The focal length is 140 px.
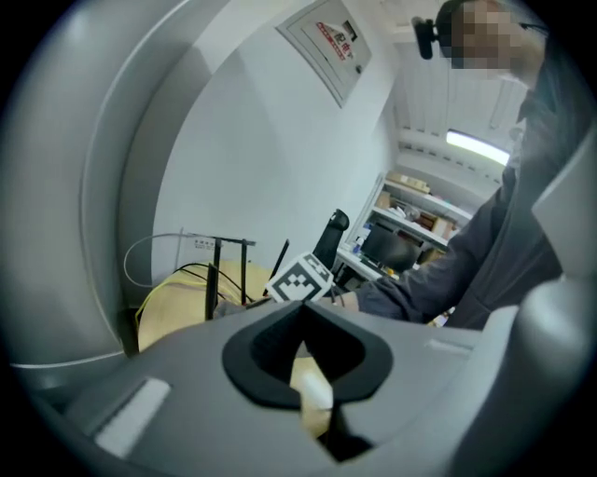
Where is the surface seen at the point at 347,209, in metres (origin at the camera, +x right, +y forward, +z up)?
(0.543, 1.511, 0.319)

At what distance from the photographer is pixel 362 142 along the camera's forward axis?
2.533ft

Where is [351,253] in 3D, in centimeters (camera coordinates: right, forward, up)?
(62.7, 162.4, -19.6)

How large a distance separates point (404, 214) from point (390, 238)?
0.473m

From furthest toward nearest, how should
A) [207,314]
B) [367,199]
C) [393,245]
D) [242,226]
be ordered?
[367,199]
[393,245]
[242,226]
[207,314]

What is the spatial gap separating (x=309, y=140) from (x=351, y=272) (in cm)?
156.0

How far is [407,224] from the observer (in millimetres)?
1468

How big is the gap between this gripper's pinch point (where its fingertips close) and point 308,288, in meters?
0.070

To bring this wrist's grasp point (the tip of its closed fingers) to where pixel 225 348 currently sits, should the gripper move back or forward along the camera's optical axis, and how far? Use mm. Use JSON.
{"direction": "back", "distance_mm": 61}

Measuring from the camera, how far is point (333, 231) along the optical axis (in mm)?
1299

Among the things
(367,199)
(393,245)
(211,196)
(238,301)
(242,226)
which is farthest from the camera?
(367,199)

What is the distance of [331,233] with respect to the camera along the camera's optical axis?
1288 millimetres

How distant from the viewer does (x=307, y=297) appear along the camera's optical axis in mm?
174

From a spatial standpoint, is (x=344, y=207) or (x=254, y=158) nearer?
(x=254, y=158)

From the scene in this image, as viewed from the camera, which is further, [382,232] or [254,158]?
[382,232]

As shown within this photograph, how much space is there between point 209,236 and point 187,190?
0.585 ft

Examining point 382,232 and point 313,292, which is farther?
point 382,232

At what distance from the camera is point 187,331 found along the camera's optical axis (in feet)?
0.183

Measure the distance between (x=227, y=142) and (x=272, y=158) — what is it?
0.579 feet

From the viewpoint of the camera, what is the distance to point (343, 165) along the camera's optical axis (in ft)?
2.501

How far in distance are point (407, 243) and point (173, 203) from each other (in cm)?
180.4

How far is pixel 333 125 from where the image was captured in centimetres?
56.9

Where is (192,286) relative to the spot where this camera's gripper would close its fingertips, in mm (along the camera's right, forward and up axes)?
(-304, 217, -84)

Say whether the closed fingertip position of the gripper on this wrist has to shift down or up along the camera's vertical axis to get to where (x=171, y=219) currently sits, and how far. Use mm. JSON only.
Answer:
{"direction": "up", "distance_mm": 111}

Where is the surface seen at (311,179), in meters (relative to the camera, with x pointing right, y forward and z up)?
(0.060, 0.657, 0.285)

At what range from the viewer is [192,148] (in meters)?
0.304

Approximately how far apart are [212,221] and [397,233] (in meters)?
2.410
